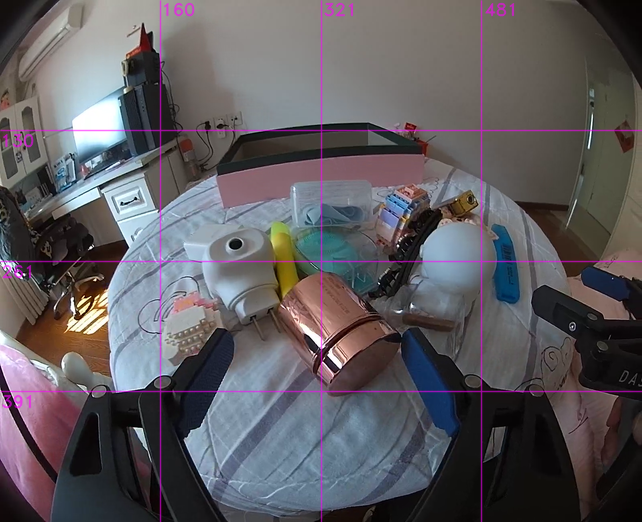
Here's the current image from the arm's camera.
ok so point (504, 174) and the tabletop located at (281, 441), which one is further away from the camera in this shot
Point (504, 174)
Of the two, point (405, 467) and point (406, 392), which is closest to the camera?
Point (405, 467)
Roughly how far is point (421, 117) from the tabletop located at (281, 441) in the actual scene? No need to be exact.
Around 68 inches
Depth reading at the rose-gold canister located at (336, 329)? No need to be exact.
Around 4 inches
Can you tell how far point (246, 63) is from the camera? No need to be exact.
Around 40 inches
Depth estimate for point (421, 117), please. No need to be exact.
Around 51 inches
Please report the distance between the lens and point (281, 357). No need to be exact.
Around 5 inches
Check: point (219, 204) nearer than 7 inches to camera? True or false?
False
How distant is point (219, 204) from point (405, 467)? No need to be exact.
Around 14 inches
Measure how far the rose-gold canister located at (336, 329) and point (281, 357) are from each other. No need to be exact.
Around 2 inches
